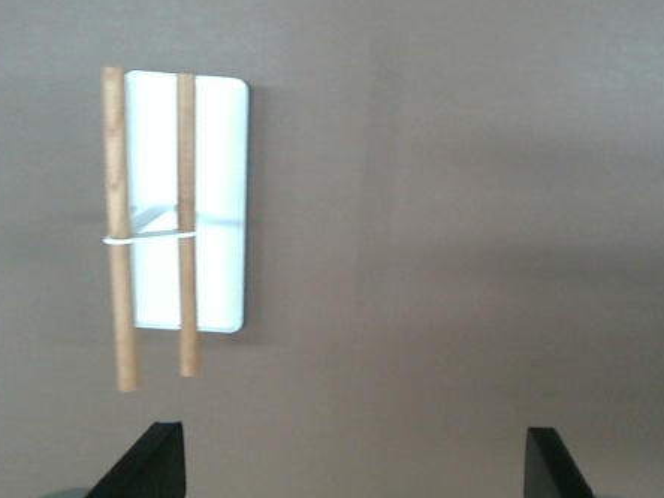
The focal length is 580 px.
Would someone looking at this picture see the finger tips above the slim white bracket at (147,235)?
no
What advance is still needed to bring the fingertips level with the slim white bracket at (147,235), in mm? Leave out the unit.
264
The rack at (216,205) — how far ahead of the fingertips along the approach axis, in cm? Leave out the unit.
37.8
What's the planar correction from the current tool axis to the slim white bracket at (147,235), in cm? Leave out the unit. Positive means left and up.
(+17.0, +4.3)
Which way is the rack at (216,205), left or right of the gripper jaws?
left
